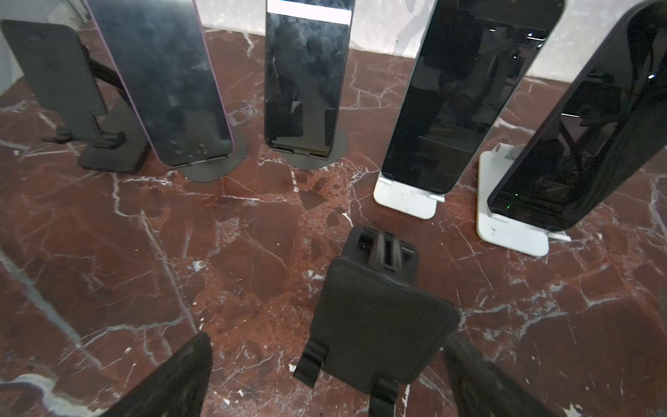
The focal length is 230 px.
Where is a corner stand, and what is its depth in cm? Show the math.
Pixel: (205, 171)
Edge pixels: (190, 179), (247, 141)
Span in the image = √((247 - 190)² + (179 - 141)²) = 69 px
True span ≈ 7.8 cm
Depth = focal length × true span / span in the image = 230 × 7.8 / 69 = 26.0 cm
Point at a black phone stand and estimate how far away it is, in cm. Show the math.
Pixel: (380, 326)
Edge pixels: (320, 294), (434, 354)
Span in the image = √((434 - 320)² + (354 - 294)²) = 129 px
True span ≈ 6.5 cm
Depth = focal length × true span / span in the image = 230 × 6.5 / 129 = 11.6 cm
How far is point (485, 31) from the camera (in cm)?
15.0
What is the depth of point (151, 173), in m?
0.273
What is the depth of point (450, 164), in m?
0.211
